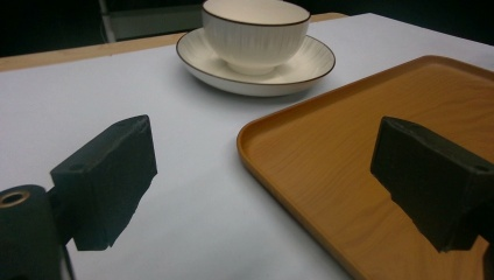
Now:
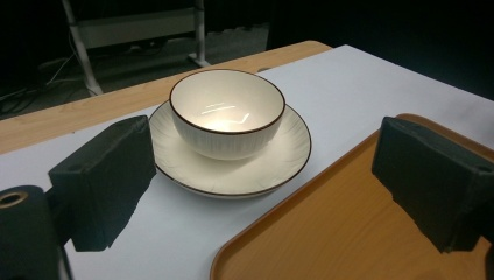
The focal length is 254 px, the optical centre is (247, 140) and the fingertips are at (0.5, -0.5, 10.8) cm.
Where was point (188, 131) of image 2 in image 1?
[219, 27]
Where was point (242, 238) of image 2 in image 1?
[267, 121]
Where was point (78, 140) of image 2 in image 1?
[115, 60]
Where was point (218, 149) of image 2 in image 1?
[246, 46]
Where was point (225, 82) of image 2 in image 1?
[253, 0]
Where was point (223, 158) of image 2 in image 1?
[250, 64]
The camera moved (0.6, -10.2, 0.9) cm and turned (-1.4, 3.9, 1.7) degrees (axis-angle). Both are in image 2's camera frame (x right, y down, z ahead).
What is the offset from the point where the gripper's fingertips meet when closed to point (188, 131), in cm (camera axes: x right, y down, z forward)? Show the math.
Match in image 1: (219, 27)
Lens distortion: small
Without the rotation = (219, 27) rotated by (1.4, -3.9, -1.7) degrees = (197, 19)
Disparity in y = 19 - 131 = -112 px
Pixels from centre = 19 - 140 = -121 px
Depth = (focal length * move down - pixels from centre * move ahead) / disparity = (254 * (-10.2) - (-121) * 0.9) / (-112) = (-2590.8 - (-108.9)) / (-112) = -2481.9 / (-112) = 22.2 cm
Right of the camera = (x - centre x) * depth / focal length = (188 - 247) * 22.2 / 254 = -5.2 cm
Down from the camera = (y - centre y) * depth / focal length = (131 - 140) * 22.2 / 254 = -0.8 cm
From the fingertips = (right, down, depth) - fingertips = (-5.2, -0.8, 22.2) - (0.5, -0.5, 10.8) = (-5.7, -0.3, 11.4) cm
Between the fingers? no
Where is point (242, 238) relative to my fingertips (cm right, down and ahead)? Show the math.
Match in image 1: (267, 121)
Lens distortion: small
Without the rotation = (267, 121) rotated by (1.4, -3.9, -1.7) degrees = (249, 114)
Disparity in y = 114 - 238 = -124 px
Pixels from centre = 114 - 140 = -26 px
Depth = (focal length * move down - pixels from centre * move ahead) / disparity = (254 * (-10.2) - (-26) * 0.9) / (-124) = (-2590.8 - (-23.4)) / (-124) = -2567.4 / (-124) = 20.7 cm
Right of the camera: about -0.3 cm
Down from the camera: about 8.1 cm
From the fingertips = (right, down, depth) - fingertips = (-0.3, 8.1, 20.7) - (0.5, -0.5, 10.8) = (-0.8, 8.6, 9.9) cm
Between the fingers? no
